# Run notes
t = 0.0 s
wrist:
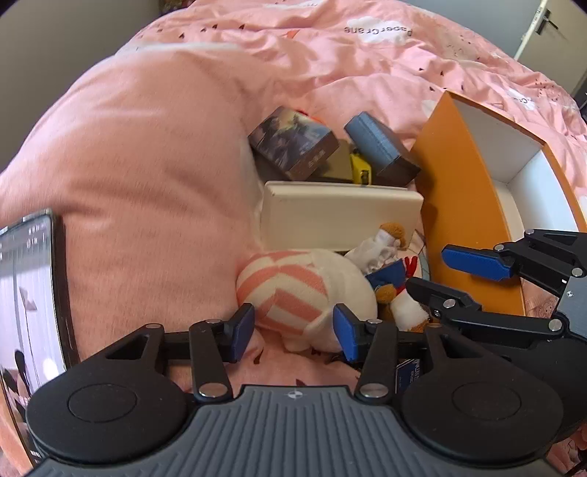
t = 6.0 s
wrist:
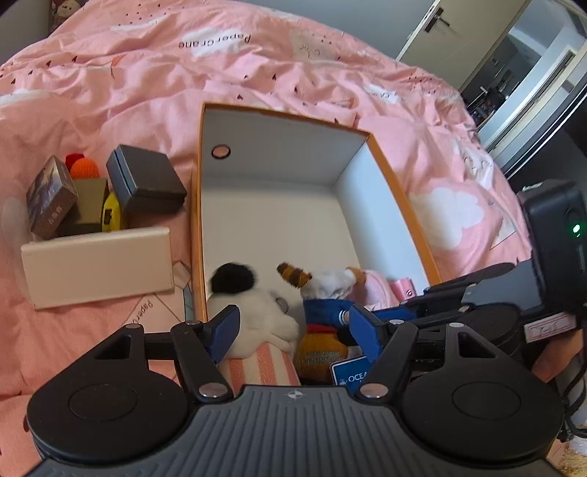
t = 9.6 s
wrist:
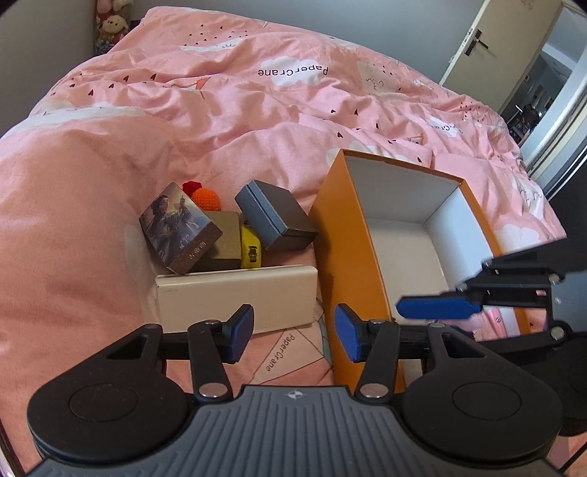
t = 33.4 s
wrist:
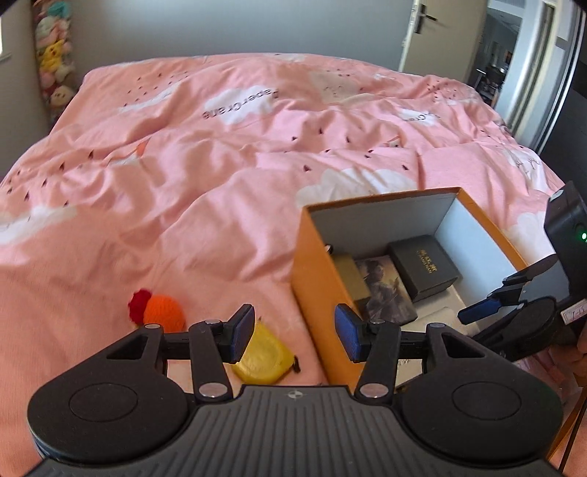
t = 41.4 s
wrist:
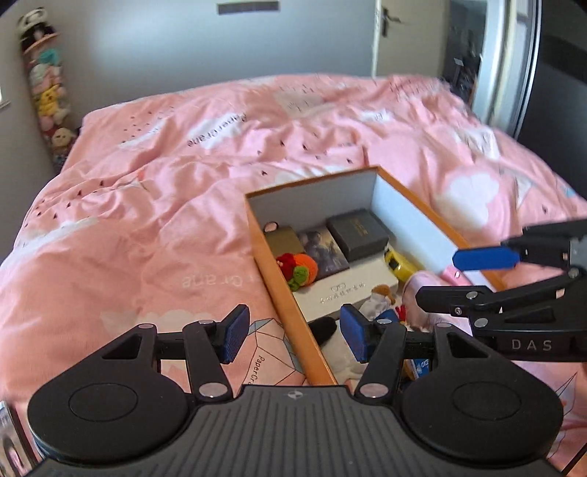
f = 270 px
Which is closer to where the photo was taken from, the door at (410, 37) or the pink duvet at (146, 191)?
the pink duvet

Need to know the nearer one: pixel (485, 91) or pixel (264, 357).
pixel (264, 357)

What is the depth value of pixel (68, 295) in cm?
about 21.6 cm

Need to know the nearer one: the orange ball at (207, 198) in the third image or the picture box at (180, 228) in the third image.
the picture box

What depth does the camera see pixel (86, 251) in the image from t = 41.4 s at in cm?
about 28.1 cm

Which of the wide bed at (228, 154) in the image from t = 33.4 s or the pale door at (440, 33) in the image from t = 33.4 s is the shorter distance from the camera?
the wide bed

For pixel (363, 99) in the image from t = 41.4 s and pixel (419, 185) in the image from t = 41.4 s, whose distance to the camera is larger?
pixel (363, 99) in the image from t = 41.4 s

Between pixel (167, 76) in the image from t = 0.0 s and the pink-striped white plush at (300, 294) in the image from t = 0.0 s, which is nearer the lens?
the pink-striped white plush at (300, 294) in the image from t = 0.0 s

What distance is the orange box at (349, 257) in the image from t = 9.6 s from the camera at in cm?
about 25.1 cm

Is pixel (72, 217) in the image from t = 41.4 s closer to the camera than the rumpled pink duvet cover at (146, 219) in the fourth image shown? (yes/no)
no

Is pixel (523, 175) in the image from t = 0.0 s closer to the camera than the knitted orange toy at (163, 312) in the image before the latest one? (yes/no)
no

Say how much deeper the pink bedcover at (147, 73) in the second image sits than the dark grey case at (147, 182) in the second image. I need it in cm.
about 11.8 cm

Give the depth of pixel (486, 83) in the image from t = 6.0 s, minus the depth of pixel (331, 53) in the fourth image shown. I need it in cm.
71.5 cm

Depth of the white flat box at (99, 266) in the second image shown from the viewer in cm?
about 19.1 cm

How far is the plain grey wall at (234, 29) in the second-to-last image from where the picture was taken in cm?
about 118.4 cm

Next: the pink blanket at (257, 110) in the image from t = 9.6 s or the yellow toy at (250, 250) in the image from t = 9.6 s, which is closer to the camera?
the yellow toy

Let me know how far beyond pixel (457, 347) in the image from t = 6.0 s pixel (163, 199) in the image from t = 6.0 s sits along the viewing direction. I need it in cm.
about 16.9 cm

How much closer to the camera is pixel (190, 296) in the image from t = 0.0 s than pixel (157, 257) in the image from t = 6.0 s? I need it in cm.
8.3 cm

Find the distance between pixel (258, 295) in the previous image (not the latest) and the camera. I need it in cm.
about 26.1 cm

